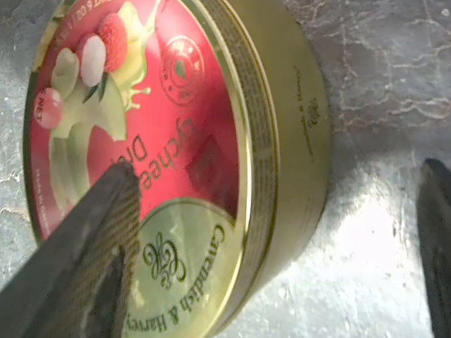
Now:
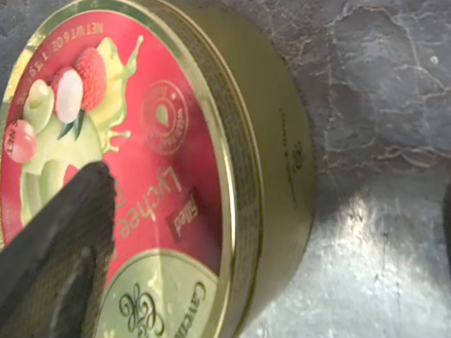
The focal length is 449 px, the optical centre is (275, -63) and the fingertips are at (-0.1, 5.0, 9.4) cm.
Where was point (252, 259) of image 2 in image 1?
[269, 205]
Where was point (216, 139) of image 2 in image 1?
[232, 90]
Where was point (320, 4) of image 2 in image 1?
out of view
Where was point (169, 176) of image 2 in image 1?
[186, 126]
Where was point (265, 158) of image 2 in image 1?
[280, 113]
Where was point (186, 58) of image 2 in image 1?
[203, 17]
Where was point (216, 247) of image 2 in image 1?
[233, 190]
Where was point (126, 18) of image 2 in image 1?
out of view
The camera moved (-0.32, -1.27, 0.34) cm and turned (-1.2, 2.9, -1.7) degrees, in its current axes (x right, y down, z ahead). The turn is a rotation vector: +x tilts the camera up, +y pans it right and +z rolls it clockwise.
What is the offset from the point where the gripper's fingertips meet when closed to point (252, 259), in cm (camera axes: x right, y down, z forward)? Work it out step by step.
Match in image 1: (269, 205)
Lens distortion: small
Without the rotation = (269, 205) rotated by (1.2, -2.9, 1.7) degrees = (239, 192)
Disparity in y = 192 − 259 = -67 px
Pixels from centre = 192 − (-63) = 255 px
Depth = (focal length × move down − pixels from centre × move ahead) / disparity = (449 × (-1.27) − 255 × 0.34) / (-67) = (-570.23 − 86.7) / (-67) = -656.93 / (-67) = 9.8 cm
Right of the camera ≈ -0.5 cm
Down from the camera ≈ 6.6 cm
From the fingertips = (right, down, depth) − fingertips = (-0.5, 6.6, 9.8) − (-0.1, 5.0, 9.4) = (-0.4, 1.6, 0.4) cm
Between the fingers? maybe
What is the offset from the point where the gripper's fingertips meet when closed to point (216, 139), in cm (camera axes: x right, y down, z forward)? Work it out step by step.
Match in image 1: (232, 90)
Lens distortion: small
Without the rotation = (232, 90) rotated by (1.2, -2.9, 1.7) degrees = (205, 79)
Disparity in y = 79 − 139 = -60 px
Pixels from centre = 79 − (-63) = 142 px
Depth = (focal length × move down − pixels from centre × move ahead) / disparity = (449 × (-1.27) − 142 × 0.34) / (-60) = (-570.23 − 48.28) / (-60) = -618.51 / (-60) = 10.3 cm
Right of the camera ≈ -1.4 cm
Down from the camera ≈ 4.4 cm
From the fingertips = (right, down, depth) − fingertips = (-1.4, 4.4, 10.3) − (-0.1, 5.0, 9.4) = (-1.3, -0.6, 0.9) cm
Between the fingers? maybe
